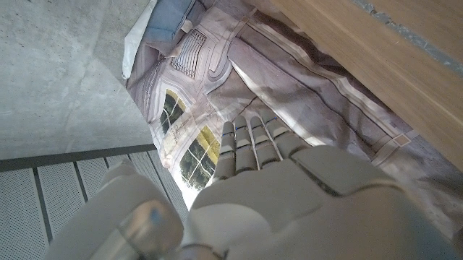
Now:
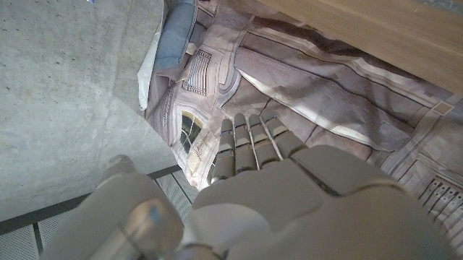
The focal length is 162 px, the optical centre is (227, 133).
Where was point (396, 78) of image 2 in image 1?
[370, 104]
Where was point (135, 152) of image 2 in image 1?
[110, 122]
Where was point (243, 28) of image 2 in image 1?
[243, 19]
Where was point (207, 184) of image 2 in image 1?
[180, 169]
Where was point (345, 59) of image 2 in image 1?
[331, 75]
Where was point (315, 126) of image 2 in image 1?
[292, 133]
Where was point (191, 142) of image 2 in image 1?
[170, 123]
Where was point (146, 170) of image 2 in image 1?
[120, 143]
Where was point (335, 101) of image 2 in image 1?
[314, 113]
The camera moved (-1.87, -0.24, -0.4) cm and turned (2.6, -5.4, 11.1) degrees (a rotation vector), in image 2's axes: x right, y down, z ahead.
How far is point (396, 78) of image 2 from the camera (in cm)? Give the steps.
Match in image 1: (370, 104)
Lens distortion: small
Without the rotation = (370, 104) rotated by (-2.6, 5.4, -11.1) degrees = (389, 79)
Disparity in x = 389 - 396 = -7 px, too small to triangulate
Depth ≈ 41.3 cm
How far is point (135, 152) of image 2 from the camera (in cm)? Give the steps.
Match in image 1: (110, 122)
Lens distortion: small
Without the rotation = (110, 122) rotated by (-2.6, 5.4, -11.1) degrees = (132, 150)
Disparity in x = 132 - 135 = -3 px, too small to triangulate
Depth ≈ 135.9 cm
